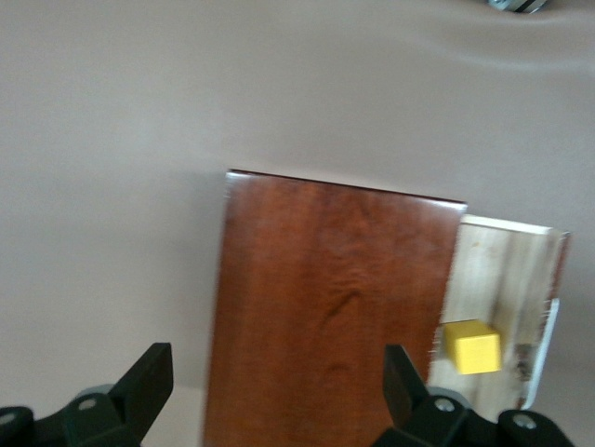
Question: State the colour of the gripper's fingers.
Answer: Black

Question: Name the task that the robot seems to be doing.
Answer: Handling a block in a drawer

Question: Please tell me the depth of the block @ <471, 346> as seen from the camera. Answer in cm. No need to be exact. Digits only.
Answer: 45

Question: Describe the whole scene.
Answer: A small wooden cabinet with a glossy reddish-brown top stands on a plain pale grey surface, with its drawer pulled open to the right. A yellow block sits inside the light wood drawer. Two black gripper fingers reach in from the bottom corners, and part of a metallic object shows at the top edge.

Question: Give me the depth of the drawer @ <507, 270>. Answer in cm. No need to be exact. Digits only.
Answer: 48

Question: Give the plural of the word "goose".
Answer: Geese

